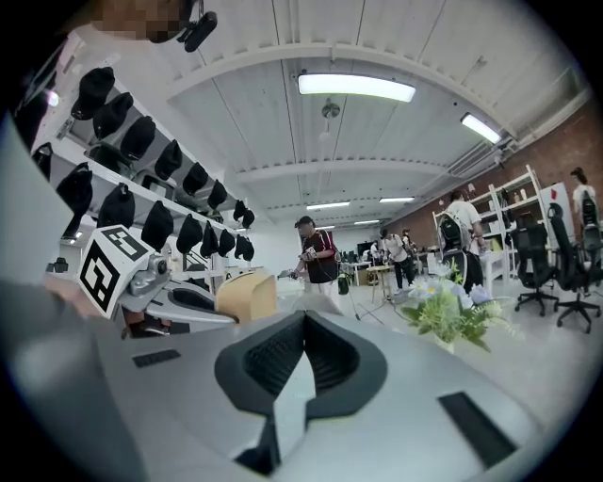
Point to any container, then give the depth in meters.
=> 247,297, 0.18 meters
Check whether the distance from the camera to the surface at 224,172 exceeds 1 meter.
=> yep
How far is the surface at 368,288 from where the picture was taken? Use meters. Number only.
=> 3.90
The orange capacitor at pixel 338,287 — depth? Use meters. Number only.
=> can't see any orange capacitor
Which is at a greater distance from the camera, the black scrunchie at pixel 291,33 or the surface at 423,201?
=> not found
